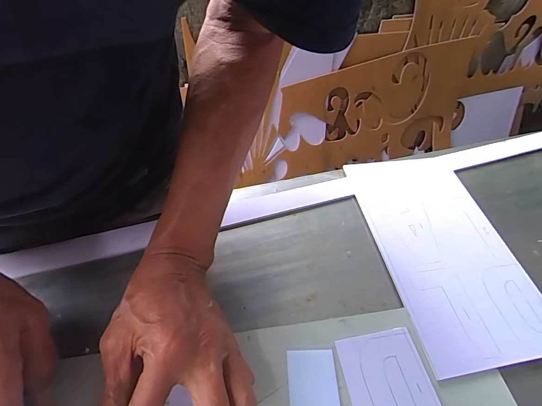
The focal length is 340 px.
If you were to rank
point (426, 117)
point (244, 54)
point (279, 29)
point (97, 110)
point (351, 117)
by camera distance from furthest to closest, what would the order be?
1. point (426, 117)
2. point (351, 117)
3. point (244, 54)
4. point (279, 29)
5. point (97, 110)

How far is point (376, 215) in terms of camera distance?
377 millimetres

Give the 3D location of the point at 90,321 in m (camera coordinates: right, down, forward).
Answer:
(-0.153, 0.100, 0.287)

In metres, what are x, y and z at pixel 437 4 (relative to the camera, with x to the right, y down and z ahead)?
(0.502, -0.599, 1.028)

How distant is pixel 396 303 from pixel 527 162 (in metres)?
0.327

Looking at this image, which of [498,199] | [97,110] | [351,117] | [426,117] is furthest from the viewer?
[426,117]

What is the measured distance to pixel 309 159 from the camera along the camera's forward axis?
1.190 metres

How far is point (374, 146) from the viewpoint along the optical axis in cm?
130.3

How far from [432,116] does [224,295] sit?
1.292 metres

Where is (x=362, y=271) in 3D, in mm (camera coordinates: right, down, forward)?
(91, 68, 340)

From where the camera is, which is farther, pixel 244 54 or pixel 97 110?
pixel 244 54

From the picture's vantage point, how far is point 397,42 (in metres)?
1.072

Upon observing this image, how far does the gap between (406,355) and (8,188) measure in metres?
0.319

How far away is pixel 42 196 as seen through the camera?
22.9 centimetres

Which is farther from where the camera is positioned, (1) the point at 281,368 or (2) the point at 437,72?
(2) the point at 437,72

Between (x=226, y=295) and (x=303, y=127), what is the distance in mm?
927

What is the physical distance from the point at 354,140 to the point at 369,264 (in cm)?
99.2

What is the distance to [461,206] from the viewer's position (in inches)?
15.68

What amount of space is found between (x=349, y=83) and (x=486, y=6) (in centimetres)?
45.9

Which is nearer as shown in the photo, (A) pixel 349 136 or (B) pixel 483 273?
(B) pixel 483 273

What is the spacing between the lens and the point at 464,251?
1.166ft

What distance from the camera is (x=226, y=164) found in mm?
288

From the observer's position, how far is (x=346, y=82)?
1115mm
